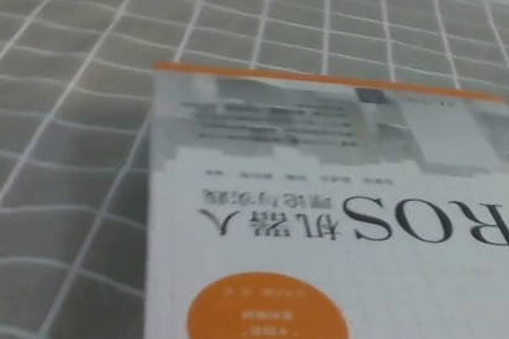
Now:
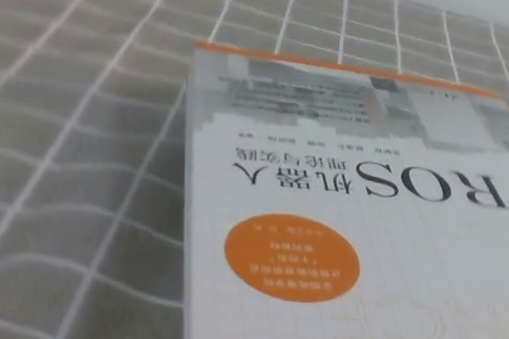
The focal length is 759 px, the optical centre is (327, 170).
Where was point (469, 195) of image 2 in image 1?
[473, 231]
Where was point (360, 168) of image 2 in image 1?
[347, 206]
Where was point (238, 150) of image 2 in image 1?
[205, 192]
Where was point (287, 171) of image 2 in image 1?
[262, 215]
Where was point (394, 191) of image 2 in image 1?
[386, 232]
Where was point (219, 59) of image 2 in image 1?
[183, 81]
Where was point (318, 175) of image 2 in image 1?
[299, 217]
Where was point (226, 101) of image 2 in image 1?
[192, 131]
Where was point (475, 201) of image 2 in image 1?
[481, 239]
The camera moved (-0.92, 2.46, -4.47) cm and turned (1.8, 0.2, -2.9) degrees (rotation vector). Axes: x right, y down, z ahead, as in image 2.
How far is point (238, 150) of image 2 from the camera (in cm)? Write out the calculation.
Match in image 1: (205, 192)
Lens distortion: small
With the camera's turn undone = (205, 192) rotated by (-1.8, -0.2, 2.9) degrees = (201, 210)
Shift in y = 210 − 150 = 60 px
Pixels from centre = 210 − 170 = 40 px
Depth = (focal length × move down − pixels from centre × move ahead) / shift = (759 × 2.46 − 40 × (-4.47)) / 60 = (1867.14 − (-178.8)) / 60 = 2045.94 / 60 = 34.1 cm
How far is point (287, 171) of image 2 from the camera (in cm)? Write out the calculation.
Match in image 1: (262, 215)
Lens distortion: small
With the camera's turn undone = (262, 215) rotated by (-1.8, -0.2, 2.9) degrees = (256, 236)
Shift in y = 236 − 171 = 65 px
Pixels from centre = 236 − 170 = 66 px
Depth = (focal length × move down − pixels from centre × move ahead) / shift = (759 × 2.46 − 66 × (-4.47)) / 65 = (1867.14 − (-295.02)) / 65 = 2162.16 / 65 = 33.3 cm
